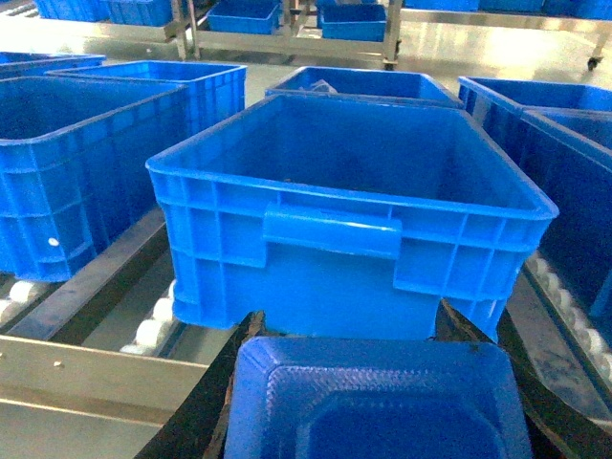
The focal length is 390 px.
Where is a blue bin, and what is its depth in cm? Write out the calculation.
Location: (338, 225)
Edge pixels: (159, 204), (541, 233)
Apparent span = √((541 − 159)² + (233 − 204)²) = 383 px
Actual span ≈ 29.3 cm
Distance = focal length × actual span ÷ apparent span = 390 × 29.3 ÷ 383 = 29.8 cm
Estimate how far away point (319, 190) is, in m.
0.277
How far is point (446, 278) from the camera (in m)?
0.297
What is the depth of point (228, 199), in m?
0.301
